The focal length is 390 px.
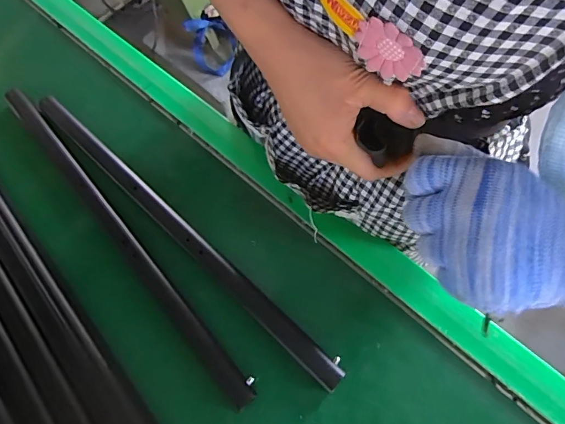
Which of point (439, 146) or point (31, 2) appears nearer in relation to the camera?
point (439, 146)

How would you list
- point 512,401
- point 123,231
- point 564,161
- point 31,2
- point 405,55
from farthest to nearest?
1. point 31,2
2. point 123,231
3. point 512,401
4. point 564,161
5. point 405,55

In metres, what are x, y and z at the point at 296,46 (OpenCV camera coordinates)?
(0.011, -0.113, 0.261)

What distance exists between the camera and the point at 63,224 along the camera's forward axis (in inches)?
19.49

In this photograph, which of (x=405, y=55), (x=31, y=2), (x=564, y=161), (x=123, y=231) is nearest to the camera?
(x=405, y=55)

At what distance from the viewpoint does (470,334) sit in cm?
36.2

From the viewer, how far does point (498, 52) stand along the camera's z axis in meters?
0.167

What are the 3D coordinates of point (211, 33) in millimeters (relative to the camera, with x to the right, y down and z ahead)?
(-243, -646, 1433)

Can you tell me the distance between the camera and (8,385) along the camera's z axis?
45.5 centimetres

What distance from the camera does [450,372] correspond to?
1.182 feet

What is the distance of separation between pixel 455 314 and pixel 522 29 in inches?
11.64

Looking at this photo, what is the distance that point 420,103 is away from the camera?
249 millimetres

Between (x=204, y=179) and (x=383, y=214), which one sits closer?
(x=383, y=214)

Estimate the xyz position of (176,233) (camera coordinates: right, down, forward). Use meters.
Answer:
(-0.114, 0.022, 0.467)

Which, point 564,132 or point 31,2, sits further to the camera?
point 31,2

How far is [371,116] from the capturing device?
0.875 ft

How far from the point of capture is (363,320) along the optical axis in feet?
1.307

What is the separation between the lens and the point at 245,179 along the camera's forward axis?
491 mm

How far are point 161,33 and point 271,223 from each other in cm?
133.2

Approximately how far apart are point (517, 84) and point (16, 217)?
0.534 m

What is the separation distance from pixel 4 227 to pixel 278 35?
41.2 centimetres

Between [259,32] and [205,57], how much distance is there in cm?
130.9

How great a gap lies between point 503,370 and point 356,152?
25.3 cm
